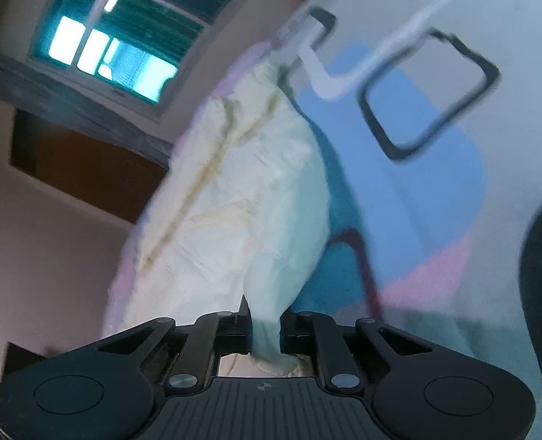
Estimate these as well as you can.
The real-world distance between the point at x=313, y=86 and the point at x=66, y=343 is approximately 2661 mm.
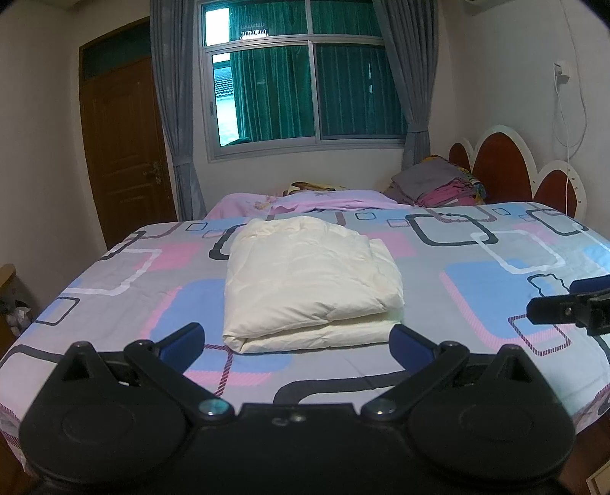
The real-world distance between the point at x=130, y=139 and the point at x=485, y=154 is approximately 2914 mm.
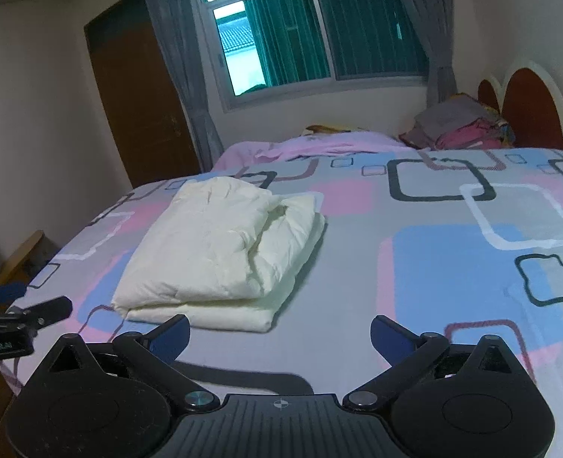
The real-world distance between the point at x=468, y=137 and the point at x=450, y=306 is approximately 1517 mm.
